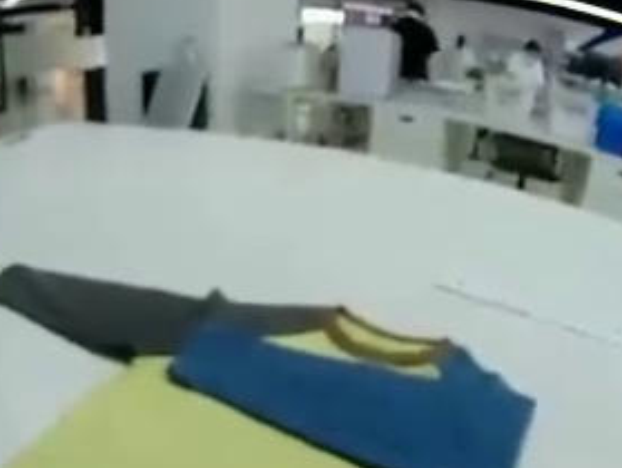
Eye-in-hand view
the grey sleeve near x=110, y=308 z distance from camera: 0.491 meters
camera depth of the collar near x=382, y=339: 0.472 meters
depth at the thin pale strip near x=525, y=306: 0.567 meters
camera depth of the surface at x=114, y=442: 0.316 meters
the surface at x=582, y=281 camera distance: 0.651 meters
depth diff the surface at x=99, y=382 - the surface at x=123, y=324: -0.084 meters
